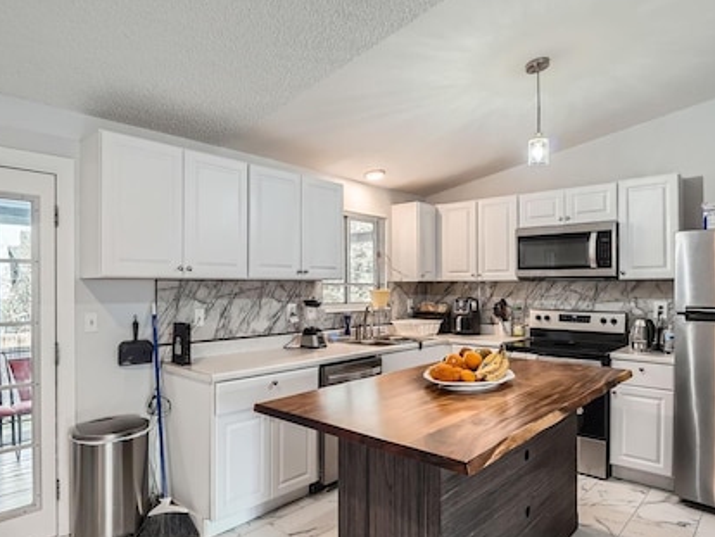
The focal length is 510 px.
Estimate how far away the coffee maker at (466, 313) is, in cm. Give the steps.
Edges: (466, 297), (466, 334)
Real span ≈ 34.3 cm
Apparent span = 334 − 297 = 37 px
Depth = focal length × real span / apparent span = 510 × 34.3 / 37 = 472.8 cm
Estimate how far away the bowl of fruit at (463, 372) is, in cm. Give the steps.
Edges: (422, 372), (514, 372)
Real span ≈ 39.6 cm
Apparent span = 514 − 422 = 92 px
Depth = focal length × real span / apparent span = 510 × 39.6 / 92 = 219.5 cm
